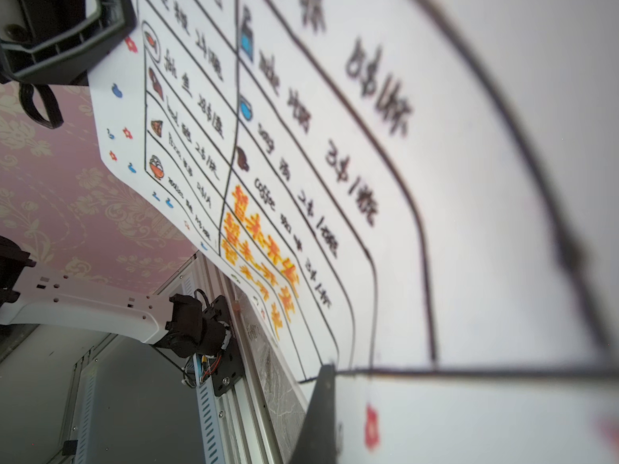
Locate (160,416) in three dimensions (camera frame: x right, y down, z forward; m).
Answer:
(-0.314, 0.368, 0.608)

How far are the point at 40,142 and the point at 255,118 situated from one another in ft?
2.250

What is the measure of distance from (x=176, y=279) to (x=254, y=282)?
72.5cm

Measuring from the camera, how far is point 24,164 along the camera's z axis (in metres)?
0.571

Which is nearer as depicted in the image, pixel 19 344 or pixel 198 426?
pixel 198 426

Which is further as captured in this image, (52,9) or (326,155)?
(52,9)

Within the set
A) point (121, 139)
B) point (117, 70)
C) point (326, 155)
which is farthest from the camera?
point (121, 139)

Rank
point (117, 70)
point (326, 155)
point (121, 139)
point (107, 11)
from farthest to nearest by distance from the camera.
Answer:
point (121, 139)
point (117, 70)
point (107, 11)
point (326, 155)

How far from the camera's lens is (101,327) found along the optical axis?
43.6 centimetres

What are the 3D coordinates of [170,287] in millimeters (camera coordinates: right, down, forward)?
(-399, 151, 821)

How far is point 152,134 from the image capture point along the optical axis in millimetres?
172

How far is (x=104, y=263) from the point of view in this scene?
0.745 metres

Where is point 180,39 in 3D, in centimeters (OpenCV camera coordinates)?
(-5.3, -7.4, 11.3)

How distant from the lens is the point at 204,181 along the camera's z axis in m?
0.168

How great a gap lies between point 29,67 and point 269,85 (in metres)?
0.142

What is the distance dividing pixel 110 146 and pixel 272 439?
1.491ft

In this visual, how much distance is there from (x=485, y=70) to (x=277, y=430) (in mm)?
533

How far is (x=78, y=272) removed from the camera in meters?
0.732

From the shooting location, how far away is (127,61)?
0.139 metres

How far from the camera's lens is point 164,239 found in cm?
77.5

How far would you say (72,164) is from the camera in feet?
1.966

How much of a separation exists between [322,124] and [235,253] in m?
0.139

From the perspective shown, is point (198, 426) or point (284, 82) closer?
point (284, 82)
